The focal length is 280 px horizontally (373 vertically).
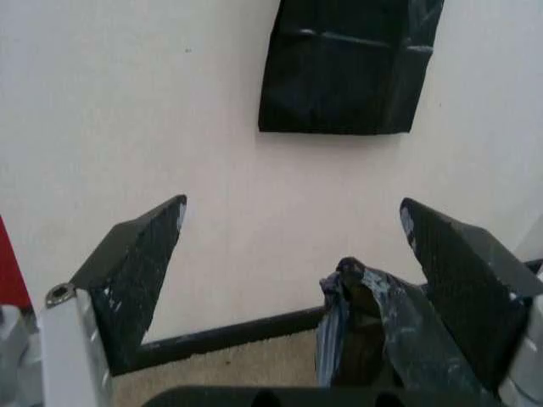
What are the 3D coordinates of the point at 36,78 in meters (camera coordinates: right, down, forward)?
(-0.302, -0.123, 0.353)

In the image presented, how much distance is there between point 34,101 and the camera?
36.2cm

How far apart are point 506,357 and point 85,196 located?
0.50 m

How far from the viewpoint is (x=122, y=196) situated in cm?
44.8

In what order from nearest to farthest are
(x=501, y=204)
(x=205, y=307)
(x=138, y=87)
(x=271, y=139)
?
(x=138, y=87), (x=271, y=139), (x=205, y=307), (x=501, y=204)

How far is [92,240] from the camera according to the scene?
46.1 centimetres

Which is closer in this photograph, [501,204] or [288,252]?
[288,252]

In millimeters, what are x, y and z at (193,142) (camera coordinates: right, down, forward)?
(-124, -77, 450)

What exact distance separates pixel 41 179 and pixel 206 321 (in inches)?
14.46

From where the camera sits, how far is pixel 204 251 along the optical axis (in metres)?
0.54

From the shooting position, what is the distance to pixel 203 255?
54.3 centimetres

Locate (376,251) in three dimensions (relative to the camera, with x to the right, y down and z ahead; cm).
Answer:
(26.7, 8.8, 68.9)

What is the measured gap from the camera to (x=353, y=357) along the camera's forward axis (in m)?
0.41

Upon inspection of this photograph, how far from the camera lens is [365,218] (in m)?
0.63

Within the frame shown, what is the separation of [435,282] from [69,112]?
455 millimetres

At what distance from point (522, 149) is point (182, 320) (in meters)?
0.88

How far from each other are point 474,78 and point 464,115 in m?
0.06

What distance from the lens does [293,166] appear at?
52.5 centimetres

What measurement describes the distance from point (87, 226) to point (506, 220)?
1.05 meters

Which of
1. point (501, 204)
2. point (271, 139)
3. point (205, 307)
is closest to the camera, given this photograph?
point (271, 139)

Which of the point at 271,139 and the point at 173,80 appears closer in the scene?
the point at 173,80

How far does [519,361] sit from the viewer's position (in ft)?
0.24

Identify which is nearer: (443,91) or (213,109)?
(213,109)
